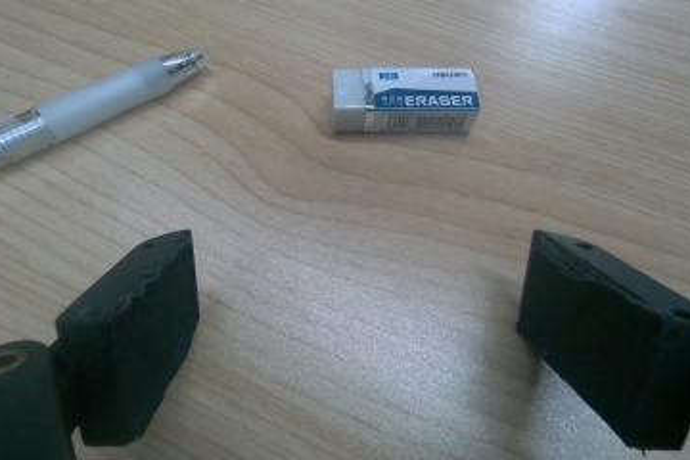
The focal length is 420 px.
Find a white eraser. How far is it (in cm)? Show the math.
Pixel: (390, 100)
Edges: (334, 99), (478, 99)
Apparent size = 478 - 334 = 144 px
Actual size ~ 4.3 cm
Distance = focal length * actual size / apparent size = 420 * 4.3 / 144 = 12.5 cm
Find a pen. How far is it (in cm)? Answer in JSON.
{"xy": [45, 125], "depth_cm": 12.2}
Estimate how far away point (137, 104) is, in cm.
13.4
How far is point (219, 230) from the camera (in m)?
0.116
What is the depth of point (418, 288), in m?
0.109
